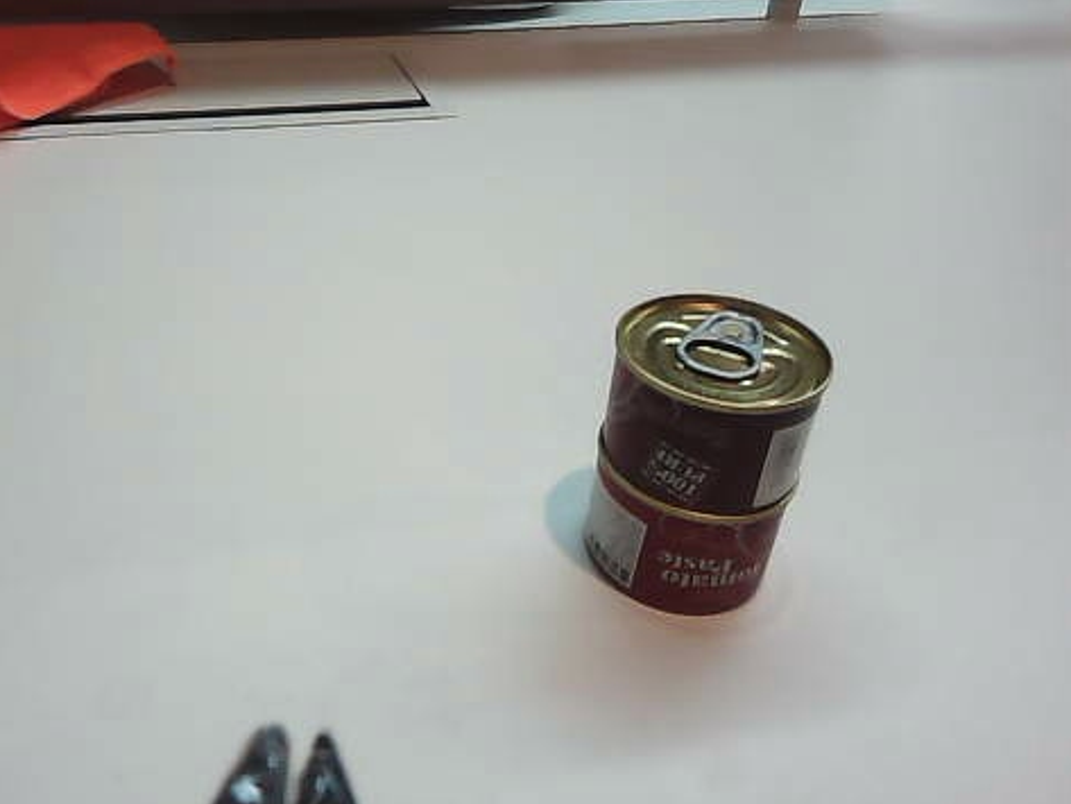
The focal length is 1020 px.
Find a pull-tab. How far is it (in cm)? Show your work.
Location: (730, 334)
Edges: (678, 345), (761, 345)
Size in pixels = 761 - 678 = 83 px
Physical size ≈ 2.2 cm
Distance from the camera = focal length * physical size / size in pixels = 1020 * 2.2 / 83 = 27.0 cm
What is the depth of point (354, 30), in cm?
73.9
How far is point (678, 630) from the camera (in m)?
0.287
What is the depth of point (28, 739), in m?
0.251
